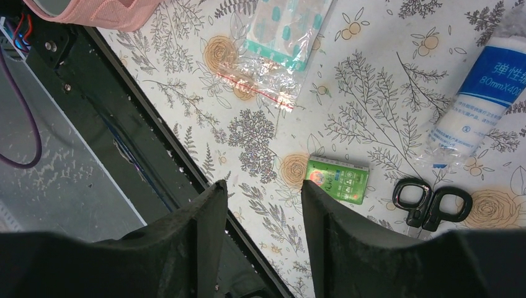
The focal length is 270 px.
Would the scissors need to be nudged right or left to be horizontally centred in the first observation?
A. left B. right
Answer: A
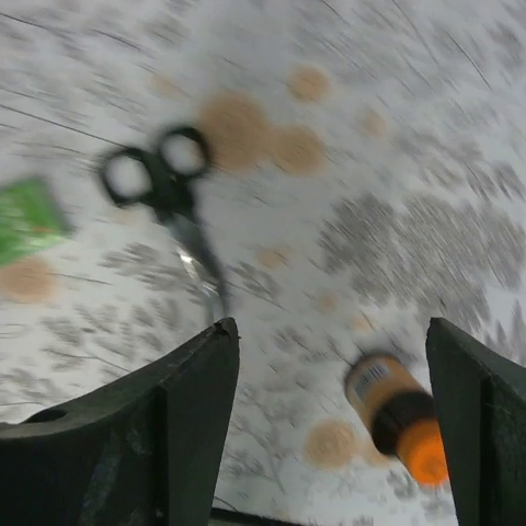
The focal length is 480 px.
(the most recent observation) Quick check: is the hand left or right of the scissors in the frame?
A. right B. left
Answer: A
